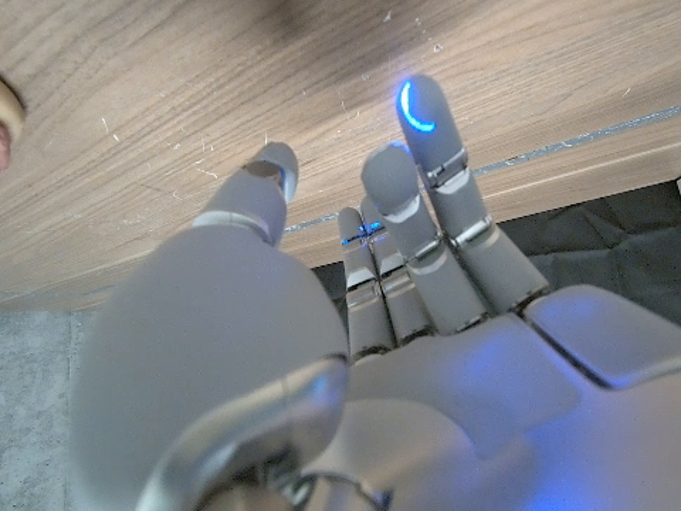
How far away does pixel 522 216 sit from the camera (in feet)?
1.71

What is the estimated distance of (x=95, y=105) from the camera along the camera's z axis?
204 mm

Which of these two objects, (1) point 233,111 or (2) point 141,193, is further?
(2) point 141,193

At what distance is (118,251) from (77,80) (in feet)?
1.10

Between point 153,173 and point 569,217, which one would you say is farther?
point 569,217

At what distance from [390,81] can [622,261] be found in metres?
0.49

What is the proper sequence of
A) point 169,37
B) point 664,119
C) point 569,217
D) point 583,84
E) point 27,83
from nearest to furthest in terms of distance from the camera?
point 169,37 < point 27,83 < point 583,84 < point 664,119 < point 569,217

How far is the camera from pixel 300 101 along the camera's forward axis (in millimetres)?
212

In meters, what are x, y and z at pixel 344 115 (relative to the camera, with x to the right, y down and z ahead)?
(0.004, -0.091, 0.229)

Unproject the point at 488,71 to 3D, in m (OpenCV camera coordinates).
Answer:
(0.097, -0.110, 0.197)

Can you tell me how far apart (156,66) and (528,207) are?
49.6 cm

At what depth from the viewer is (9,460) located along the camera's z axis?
0.77 m

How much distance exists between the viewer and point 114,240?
429 mm

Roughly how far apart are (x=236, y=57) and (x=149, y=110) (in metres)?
0.07

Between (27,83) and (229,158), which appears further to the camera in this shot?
(229,158)

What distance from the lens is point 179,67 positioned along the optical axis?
0.596 feet

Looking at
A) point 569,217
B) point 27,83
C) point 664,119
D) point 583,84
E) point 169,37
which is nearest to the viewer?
point 169,37

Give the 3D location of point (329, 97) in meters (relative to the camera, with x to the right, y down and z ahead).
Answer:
(-0.005, -0.095, 0.211)

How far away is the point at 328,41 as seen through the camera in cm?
17.1

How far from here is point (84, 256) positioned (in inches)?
18.49

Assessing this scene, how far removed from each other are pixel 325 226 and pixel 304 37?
11.88 inches

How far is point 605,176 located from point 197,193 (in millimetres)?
498

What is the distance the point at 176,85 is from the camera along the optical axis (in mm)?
194
